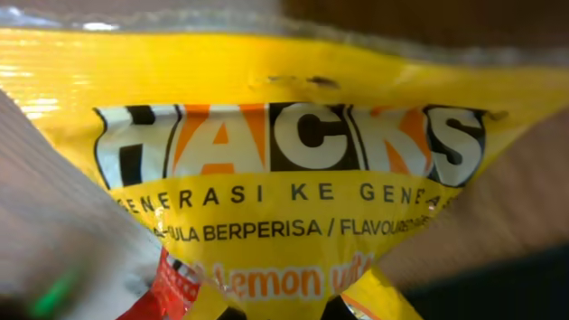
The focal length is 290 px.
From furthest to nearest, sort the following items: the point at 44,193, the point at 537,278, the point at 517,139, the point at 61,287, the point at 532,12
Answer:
the point at 61,287
the point at 44,193
the point at 537,278
the point at 517,139
the point at 532,12

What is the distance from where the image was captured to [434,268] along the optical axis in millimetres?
184

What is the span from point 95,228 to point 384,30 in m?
0.22

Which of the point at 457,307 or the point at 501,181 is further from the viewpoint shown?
the point at 457,307

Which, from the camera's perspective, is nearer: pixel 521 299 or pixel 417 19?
pixel 417 19

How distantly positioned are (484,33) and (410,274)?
14.5cm

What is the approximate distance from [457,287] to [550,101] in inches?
4.73

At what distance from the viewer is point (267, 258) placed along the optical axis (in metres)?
0.07

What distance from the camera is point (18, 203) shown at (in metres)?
0.20

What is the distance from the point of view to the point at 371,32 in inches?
4.84

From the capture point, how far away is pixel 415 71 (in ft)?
0.41

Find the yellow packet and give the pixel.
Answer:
(293, 177)

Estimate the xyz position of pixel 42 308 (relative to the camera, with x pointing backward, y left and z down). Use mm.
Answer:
(-271, 225, 138)

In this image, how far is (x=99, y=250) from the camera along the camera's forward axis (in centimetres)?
21.8

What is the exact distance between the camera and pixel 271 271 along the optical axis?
0.210ft

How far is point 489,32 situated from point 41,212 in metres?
0.28

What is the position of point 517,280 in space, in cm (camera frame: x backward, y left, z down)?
(-16.9, -13.6, 7.1)

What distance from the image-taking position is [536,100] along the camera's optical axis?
0.416 ft
